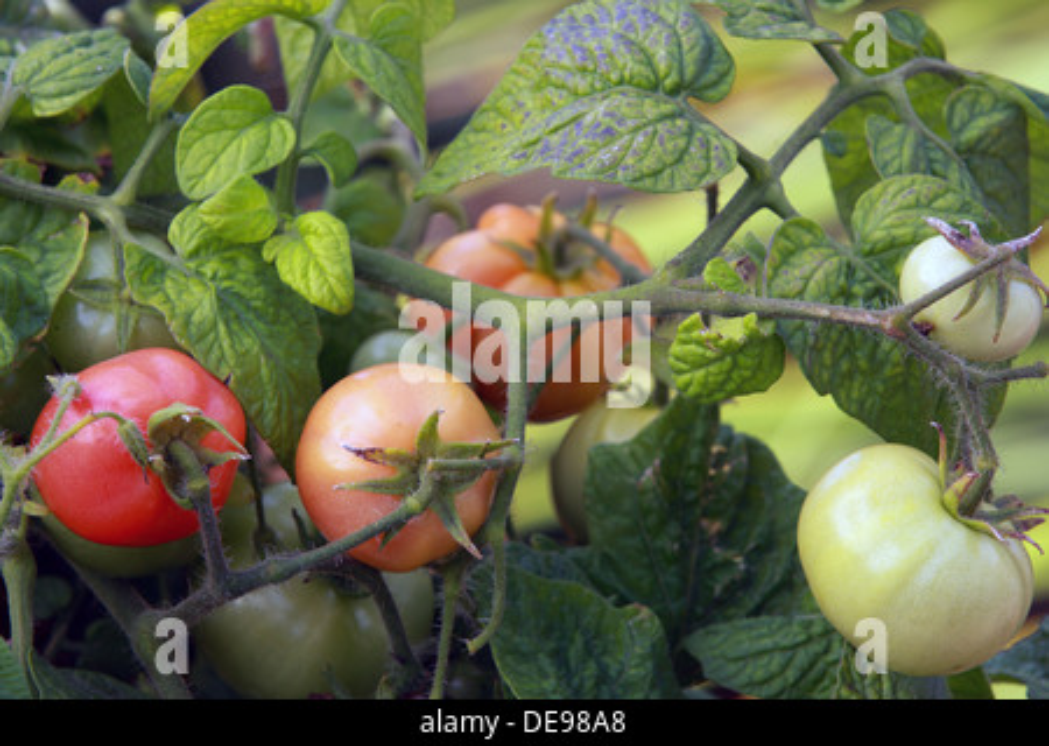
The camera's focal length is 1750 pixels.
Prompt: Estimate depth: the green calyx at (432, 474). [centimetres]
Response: Approximately 43.7 centimetres.

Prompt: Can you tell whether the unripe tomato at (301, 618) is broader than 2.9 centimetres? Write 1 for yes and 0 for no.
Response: 1

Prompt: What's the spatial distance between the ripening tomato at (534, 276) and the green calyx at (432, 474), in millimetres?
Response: About 172 millimetres, straight-line.

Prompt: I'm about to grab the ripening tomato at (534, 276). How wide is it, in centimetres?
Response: I'd estimate 7.1 centimetres.

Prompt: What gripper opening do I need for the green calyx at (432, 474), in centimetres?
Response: Close to 4.1 centimetres.

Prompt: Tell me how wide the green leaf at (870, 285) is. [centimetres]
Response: Around 6.3 centimetres across.

